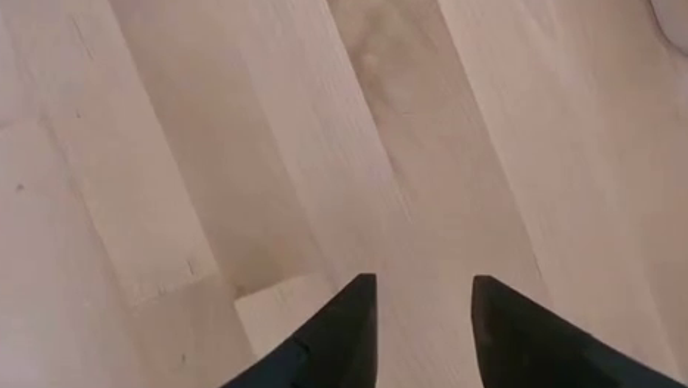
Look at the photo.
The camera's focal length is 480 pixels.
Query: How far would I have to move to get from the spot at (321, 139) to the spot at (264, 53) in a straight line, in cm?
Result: 4.7 cm
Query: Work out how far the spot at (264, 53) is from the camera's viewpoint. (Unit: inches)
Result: 8.9 in
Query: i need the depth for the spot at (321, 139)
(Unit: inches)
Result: 8.8 in
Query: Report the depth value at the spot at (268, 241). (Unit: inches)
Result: 9.0 in
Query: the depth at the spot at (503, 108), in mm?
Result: 215 mm
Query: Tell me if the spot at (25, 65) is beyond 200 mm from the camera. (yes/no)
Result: yes
